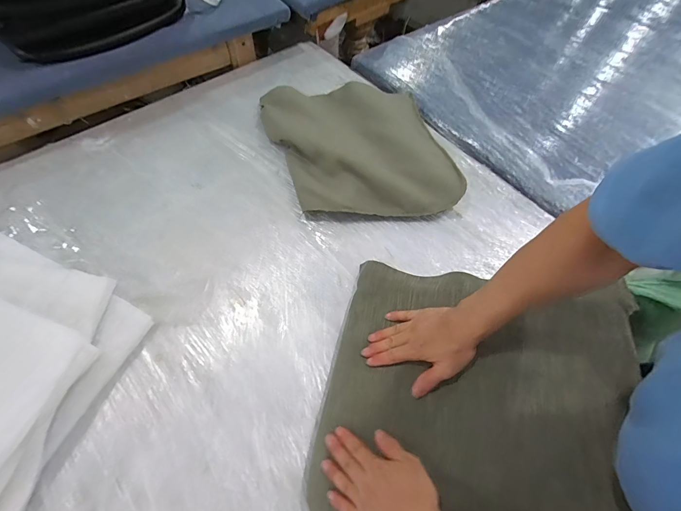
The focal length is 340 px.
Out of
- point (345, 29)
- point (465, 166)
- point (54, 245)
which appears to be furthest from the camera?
point (345, 29)

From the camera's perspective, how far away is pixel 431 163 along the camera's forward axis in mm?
786

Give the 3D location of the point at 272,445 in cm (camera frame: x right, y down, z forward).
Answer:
(-11.3, 31.6, 55.8)

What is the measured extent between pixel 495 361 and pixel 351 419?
242 millimetres

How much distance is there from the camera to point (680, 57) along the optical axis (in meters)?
1.19

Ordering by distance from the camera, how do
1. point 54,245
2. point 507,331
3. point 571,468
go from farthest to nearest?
point 54,245 → point 507,331 → point 571,468

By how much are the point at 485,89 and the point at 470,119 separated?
147mm

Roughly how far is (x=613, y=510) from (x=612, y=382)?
0.15m

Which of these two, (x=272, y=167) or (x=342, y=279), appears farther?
(x=272, y=167)

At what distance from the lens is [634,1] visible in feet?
4.53

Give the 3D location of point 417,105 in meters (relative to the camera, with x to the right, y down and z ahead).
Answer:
(0.219, -0.430, 0.961)

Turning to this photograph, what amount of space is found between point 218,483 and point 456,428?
0.37 m

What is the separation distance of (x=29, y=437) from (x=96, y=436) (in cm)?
8.4

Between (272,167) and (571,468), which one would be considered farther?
(272,167)

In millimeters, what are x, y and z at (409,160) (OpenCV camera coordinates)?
(163, -225, 796)

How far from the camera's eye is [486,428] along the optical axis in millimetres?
477

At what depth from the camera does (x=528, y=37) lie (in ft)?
3.81

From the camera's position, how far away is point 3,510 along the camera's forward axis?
0.47m

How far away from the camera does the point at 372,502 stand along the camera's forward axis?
44.1cm

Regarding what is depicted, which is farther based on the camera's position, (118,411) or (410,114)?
(410,114)

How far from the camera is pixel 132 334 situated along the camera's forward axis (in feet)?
2.01

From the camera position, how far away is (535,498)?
0.42 metres

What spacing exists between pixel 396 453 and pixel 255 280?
1.333 ft
